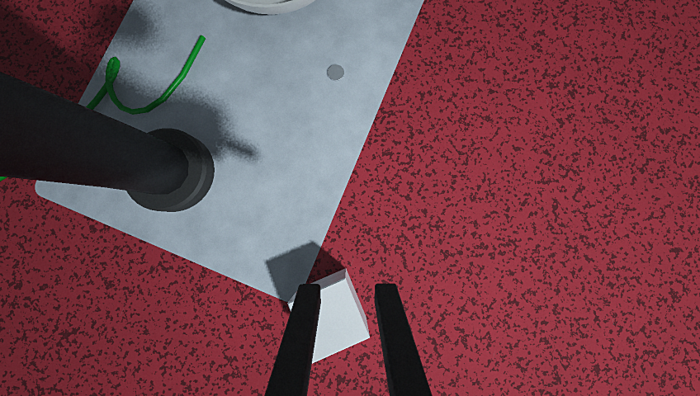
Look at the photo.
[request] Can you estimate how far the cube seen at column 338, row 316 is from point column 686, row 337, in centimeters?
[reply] 37.7 cm.
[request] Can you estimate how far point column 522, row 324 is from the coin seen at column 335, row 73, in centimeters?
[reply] 34.7 cm.
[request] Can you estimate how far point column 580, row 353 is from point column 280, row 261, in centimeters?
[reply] 33.6 cm.
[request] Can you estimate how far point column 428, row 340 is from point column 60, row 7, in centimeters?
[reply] 57.5 cm.
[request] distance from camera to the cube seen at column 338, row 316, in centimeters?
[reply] 23.5 cm.
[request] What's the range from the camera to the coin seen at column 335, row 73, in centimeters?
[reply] 31.4 cm.
